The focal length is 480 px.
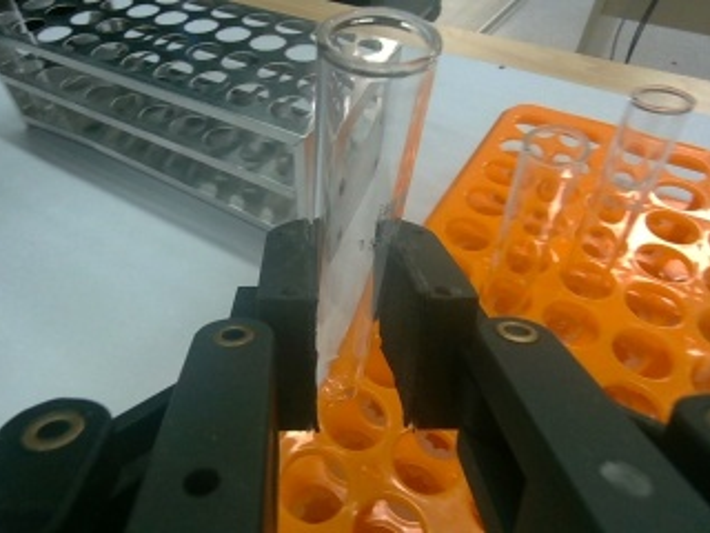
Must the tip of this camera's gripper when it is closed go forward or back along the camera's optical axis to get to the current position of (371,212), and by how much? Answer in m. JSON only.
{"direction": "back", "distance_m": 0.028}

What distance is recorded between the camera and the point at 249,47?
9.65 inches

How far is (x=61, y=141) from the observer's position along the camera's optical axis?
313 millimetres

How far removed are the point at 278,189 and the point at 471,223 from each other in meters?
0.088

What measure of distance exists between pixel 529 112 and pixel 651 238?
0.095 metres

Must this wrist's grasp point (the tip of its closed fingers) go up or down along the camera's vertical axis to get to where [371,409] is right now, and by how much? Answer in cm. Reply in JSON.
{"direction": "down", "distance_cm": 3.7}

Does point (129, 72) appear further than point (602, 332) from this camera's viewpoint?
Yes

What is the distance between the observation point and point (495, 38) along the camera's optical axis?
473mm

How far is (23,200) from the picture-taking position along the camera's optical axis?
10.69 inches

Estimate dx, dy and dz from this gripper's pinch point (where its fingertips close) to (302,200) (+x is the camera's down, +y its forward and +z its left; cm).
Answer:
(-3.6, 10.8, 2.3)

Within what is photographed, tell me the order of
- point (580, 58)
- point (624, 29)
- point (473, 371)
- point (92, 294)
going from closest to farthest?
point (473, 371)
point (92, 294)
point (580, 58)
point (624, 29)

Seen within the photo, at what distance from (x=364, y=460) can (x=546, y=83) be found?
0.338 metres

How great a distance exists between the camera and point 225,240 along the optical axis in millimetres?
256

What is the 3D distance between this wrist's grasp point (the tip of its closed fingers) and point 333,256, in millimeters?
25

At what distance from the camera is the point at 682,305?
17.5cm

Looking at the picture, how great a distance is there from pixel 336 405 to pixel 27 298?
0.584ft

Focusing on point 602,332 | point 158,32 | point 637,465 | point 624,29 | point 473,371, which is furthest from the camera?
point 624,29

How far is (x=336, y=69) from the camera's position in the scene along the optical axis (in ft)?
0.233

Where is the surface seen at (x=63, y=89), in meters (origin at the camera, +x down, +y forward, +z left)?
(-0.107, 0.275, 0.176)

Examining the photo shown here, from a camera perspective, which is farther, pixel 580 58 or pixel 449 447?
pixel 580 58

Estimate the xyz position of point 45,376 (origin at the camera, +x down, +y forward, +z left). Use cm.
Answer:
(4.8, 19.8, 13.5)

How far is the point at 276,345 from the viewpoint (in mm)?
73

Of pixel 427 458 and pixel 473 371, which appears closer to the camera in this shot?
pixel 473 371

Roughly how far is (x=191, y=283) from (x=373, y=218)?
173 mm

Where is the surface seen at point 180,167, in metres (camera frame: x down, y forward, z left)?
(-0.055, 0.262, 0.098)

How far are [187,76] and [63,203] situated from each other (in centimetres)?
11.6

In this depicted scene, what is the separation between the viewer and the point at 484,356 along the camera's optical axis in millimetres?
73
